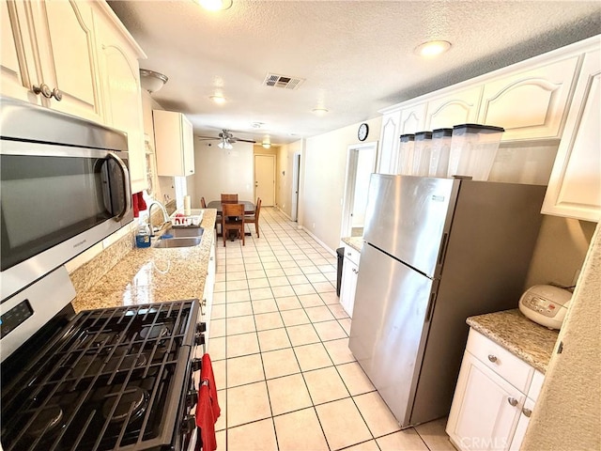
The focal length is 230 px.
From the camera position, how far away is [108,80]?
3.62ft

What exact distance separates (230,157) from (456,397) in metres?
7.01

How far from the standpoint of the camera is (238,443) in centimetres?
145

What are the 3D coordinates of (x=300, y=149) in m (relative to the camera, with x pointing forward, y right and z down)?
(6.22, 0.01, -2.00)

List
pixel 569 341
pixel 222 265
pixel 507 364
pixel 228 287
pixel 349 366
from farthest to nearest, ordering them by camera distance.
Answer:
pixel 222 265 > pixel 228 287 > pixel 349 366 > pixel 507 364 > pixel 569 341

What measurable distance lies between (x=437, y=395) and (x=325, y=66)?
7.79 feet

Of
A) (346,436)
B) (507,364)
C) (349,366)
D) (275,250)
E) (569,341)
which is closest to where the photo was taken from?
(569,341)

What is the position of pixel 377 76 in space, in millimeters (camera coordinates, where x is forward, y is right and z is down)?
(1798, 586, -1140)

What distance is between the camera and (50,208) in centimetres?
63

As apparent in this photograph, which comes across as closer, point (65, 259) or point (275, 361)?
point (65, 259)

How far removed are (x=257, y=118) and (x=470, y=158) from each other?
3.09 m

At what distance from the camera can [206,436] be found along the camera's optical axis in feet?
2.51

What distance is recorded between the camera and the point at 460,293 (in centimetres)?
139

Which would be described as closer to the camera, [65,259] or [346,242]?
[65,259]

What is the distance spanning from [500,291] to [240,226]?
439cm

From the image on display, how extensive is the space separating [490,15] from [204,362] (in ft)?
6.42

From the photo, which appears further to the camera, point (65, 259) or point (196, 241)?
point (196, 241)

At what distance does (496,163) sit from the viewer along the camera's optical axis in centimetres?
168

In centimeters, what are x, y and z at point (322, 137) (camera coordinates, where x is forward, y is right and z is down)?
(505, 47, -189)

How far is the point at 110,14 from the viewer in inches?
40.3

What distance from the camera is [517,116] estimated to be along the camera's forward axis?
1329 mm

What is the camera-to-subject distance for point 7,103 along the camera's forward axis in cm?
47

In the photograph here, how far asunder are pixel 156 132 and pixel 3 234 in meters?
2.69
